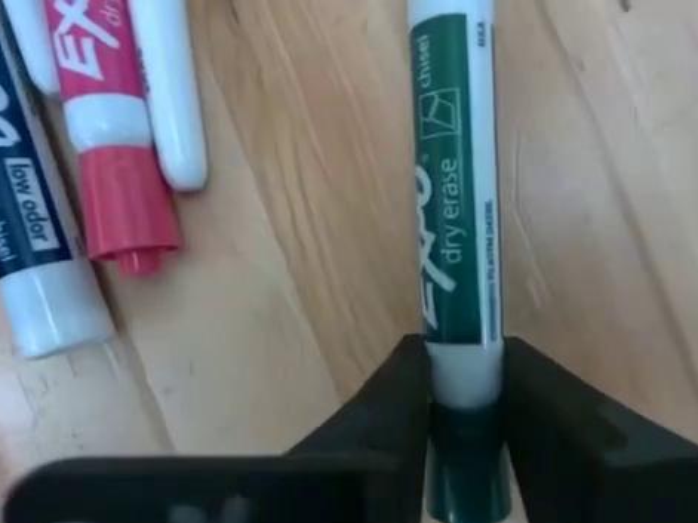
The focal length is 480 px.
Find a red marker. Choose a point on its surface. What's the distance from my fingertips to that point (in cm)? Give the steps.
Where the fingertips would meet: pixel (463, 351), depth ≈ 10.9 cm
Red marker: pixel (134, 231), depth ≈ 9.4 cm
Forward = object depth − fingertip depth = 9.4 − 10.9 = -1.5 cm
Right of the fingertips ≈ -6.6 cm
Down from the fingertips ≈ -2.6 cm
Straight-line distance = √(forward² + right² + down²) = √((-1.5)² + (-6.6)² + (-2.6)²) = 7.3 cm
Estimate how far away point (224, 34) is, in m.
0.11
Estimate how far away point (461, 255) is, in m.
0.09
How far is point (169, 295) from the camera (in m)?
0.11
